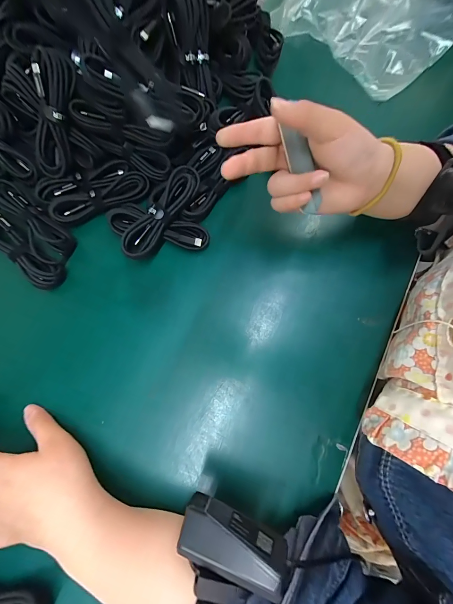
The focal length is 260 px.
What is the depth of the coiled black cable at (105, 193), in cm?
31.1
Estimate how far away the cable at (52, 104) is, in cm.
27.7
